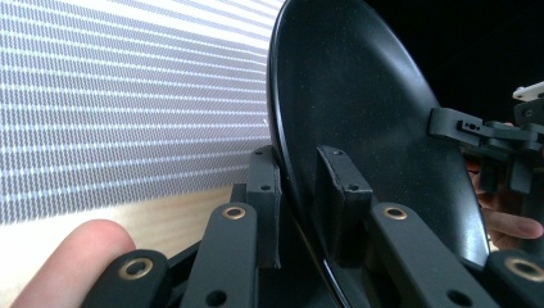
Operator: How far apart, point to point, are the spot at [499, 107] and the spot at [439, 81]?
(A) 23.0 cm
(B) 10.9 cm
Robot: A
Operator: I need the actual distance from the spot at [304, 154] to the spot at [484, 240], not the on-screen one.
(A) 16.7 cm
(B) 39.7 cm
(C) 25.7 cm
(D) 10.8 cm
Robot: A
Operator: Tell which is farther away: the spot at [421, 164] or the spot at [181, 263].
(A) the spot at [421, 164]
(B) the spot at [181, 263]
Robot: A
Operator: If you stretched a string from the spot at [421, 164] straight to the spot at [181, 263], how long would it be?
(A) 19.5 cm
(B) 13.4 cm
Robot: A
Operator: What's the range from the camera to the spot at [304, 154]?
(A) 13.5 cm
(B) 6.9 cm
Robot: A
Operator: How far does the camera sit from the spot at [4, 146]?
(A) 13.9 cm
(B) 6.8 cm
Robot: A
